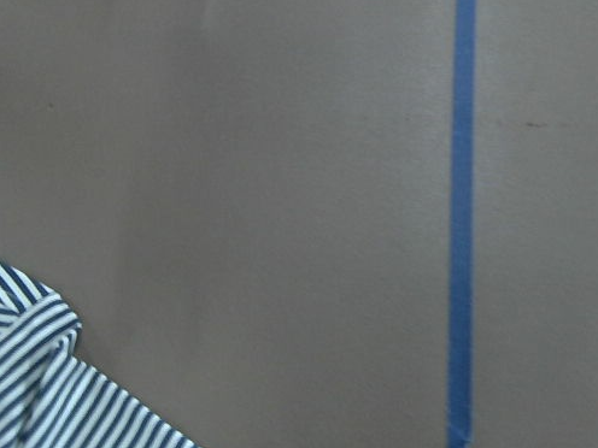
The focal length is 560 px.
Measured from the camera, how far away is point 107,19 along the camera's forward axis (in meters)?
0.32

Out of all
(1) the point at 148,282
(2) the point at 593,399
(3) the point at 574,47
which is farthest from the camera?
(3) the point at 574,47

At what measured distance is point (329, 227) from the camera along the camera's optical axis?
267 millimetres

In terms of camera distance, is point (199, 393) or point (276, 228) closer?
point (199, 393)

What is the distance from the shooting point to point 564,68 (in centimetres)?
28.3

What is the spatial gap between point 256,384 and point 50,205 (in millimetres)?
140

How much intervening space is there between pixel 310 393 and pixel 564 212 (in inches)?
5.64

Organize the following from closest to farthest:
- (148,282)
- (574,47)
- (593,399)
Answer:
(593,399)
(148,282)
(574,47)

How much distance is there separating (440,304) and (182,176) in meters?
0.14

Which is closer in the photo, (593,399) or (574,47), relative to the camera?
(593,399)

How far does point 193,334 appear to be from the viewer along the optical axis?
25.7 centimetres

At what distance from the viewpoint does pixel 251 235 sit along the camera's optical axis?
26.9 centimetres

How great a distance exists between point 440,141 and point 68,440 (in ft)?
0.73

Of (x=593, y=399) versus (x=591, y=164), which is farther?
(x=591, y=164)

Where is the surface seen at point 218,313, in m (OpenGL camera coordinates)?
(-0.037, -0.042, -0.259)

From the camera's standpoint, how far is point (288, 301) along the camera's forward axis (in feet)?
0.85

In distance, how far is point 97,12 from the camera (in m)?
0.32

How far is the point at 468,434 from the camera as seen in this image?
235 mm

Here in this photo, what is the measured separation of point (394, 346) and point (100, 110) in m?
0.20

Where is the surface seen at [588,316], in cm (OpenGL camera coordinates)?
(12.7, -4.0, -24.5)

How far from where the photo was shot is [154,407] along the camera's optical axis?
0.25 m

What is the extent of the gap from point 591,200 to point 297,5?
0.18 m

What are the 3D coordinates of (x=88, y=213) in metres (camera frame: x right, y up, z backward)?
(-0.106, 0.005, -0.280)
